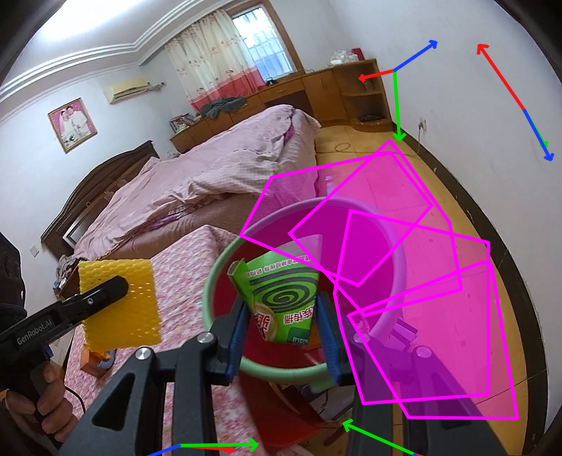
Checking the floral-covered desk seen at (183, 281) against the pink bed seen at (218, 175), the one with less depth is the floral-covered desk.
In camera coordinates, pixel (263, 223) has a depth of 33 centimetres.
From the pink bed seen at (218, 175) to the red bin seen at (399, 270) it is 70 centimetres.
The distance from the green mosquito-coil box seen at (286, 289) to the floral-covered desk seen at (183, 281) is 28 centimetres.
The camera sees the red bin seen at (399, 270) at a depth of 18 centimetres.
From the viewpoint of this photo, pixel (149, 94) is 244 centimetres away.
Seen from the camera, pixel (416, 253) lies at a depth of 81 centimetres.
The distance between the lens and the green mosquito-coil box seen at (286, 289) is 11 centimetres.
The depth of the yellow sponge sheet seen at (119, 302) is 13 centimetres.
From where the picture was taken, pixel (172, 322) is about 27 centimetres away.
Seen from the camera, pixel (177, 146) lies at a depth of 304 centimetres.
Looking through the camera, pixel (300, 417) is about 30 centimetres away.
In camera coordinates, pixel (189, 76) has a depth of 242 centimetres.
